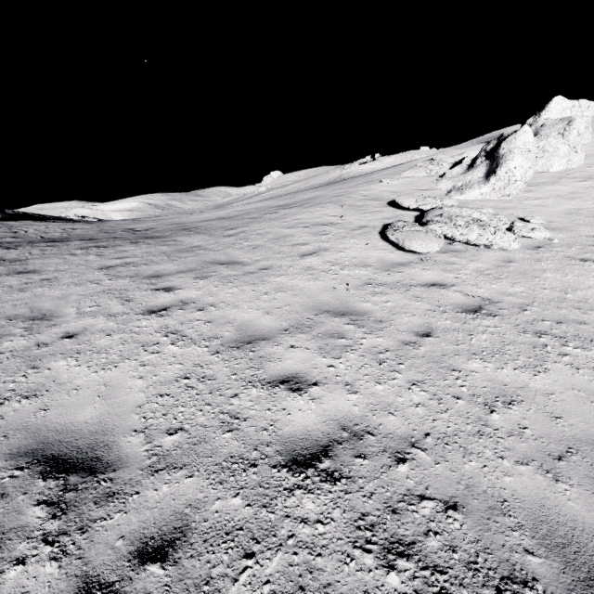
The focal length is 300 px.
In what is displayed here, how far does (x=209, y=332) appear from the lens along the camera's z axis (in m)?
4.93

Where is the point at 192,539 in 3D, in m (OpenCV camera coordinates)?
(-0.80, 1.85, 2.27)

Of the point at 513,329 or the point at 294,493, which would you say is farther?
the point at 513,329

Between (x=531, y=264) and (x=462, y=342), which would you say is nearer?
(x=462, y=342)

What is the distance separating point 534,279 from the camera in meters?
6.27

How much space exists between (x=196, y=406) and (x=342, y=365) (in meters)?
1.95

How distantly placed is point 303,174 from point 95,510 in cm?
6843

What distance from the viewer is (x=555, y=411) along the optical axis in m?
3.28

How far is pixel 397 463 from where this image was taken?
2799 millimetres

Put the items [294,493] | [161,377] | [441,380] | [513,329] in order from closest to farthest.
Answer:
1. [294,493]
2. [441,380]
3. [161,377]
4. [513,329]

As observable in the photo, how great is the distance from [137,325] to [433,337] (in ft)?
16.2

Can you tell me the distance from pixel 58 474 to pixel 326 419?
2643 millimetres

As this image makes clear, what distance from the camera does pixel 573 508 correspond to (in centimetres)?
239

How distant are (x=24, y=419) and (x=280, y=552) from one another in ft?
11.0

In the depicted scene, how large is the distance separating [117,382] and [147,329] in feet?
4.30

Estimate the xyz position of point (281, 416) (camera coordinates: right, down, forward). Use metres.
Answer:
(-0.17, 1.35, 3.36)

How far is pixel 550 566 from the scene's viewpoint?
80.6 inches

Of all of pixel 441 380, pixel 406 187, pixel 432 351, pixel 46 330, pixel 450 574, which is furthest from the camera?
pixel 406 187

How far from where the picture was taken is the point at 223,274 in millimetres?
7305

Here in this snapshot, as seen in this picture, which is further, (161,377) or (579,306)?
(579,306)

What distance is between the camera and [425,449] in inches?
115

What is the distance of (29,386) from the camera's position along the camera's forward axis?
3943mm

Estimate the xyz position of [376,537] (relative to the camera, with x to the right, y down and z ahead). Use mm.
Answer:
(599, 1817, 2240)
